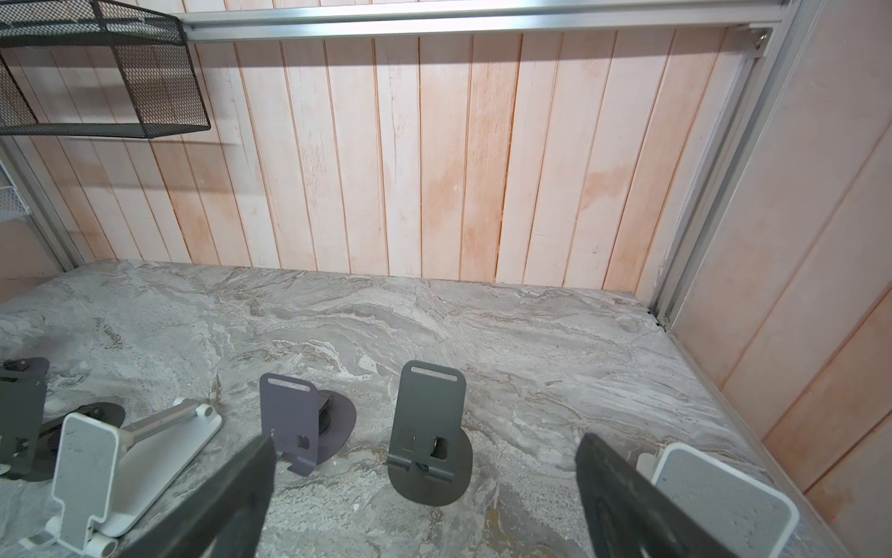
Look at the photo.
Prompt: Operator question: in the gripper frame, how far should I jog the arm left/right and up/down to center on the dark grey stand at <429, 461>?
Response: 0.2 in right / 6.3 in down.

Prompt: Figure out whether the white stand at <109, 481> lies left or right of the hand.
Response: Left.

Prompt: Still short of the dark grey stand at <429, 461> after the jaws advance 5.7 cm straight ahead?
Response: Yes.

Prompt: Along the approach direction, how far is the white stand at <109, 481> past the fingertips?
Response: 3.4 in.

